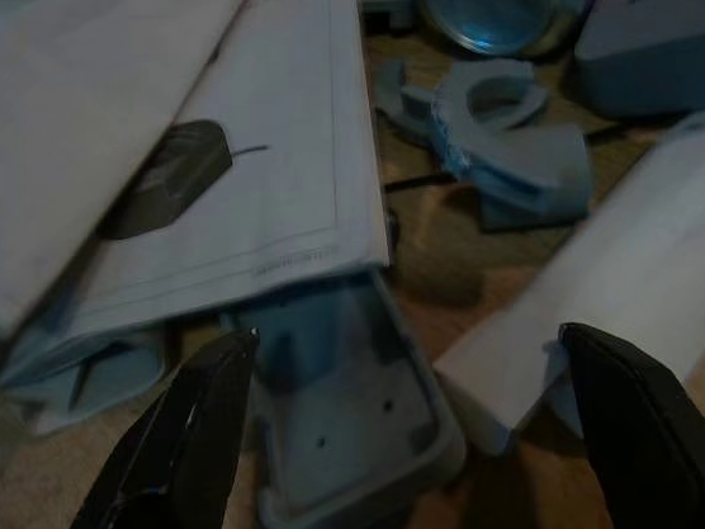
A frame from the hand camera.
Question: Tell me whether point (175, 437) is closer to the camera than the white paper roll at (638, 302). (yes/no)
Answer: Yes

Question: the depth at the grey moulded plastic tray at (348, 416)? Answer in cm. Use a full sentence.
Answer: The z-distance from the camera to the grey moulded plastic tray at (348, 416) is 11.6cm.

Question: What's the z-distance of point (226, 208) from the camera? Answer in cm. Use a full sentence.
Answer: Point (226, 208) sits 14.7cm from the camera.

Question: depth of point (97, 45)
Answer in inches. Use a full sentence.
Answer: The distance from the camera to point (97, 45) is 6.7in.

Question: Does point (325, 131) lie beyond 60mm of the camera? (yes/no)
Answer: Yes

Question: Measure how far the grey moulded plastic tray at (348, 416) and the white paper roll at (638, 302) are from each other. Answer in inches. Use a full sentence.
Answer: The distance separating the grey moulded plastic tray at (348, 416) and the white paper roll at (638, 302) is roughly 2.8in.

